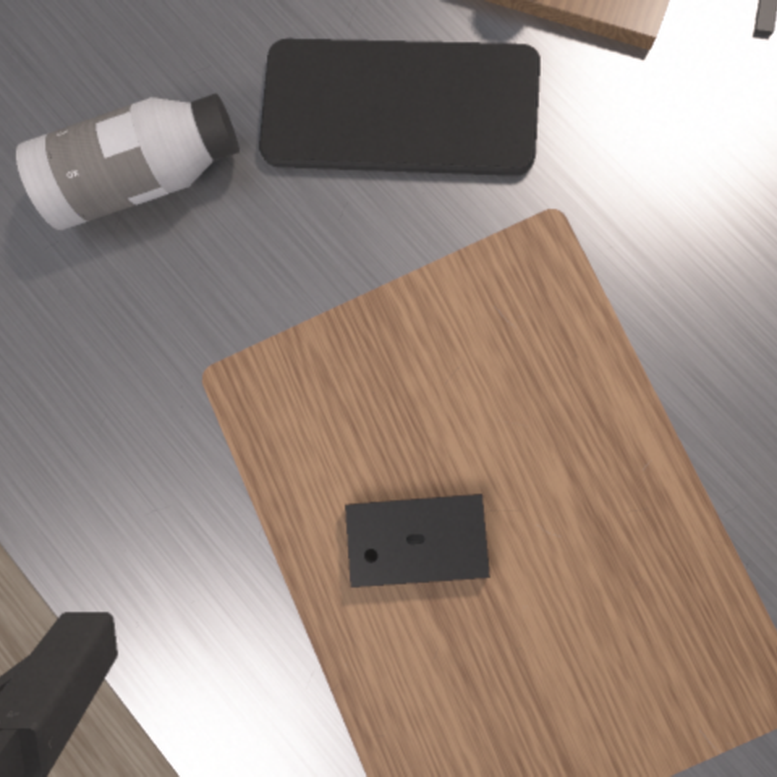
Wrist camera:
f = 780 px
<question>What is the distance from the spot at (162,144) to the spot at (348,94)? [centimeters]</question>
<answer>9.9 cm</answer>
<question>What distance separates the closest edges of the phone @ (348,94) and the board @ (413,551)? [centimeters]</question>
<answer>16.2 cm</answer>
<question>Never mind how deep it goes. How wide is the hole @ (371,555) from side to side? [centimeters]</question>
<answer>0.7 cm</answer>
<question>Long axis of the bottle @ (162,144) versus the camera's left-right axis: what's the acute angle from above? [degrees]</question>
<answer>18 deg</answer>
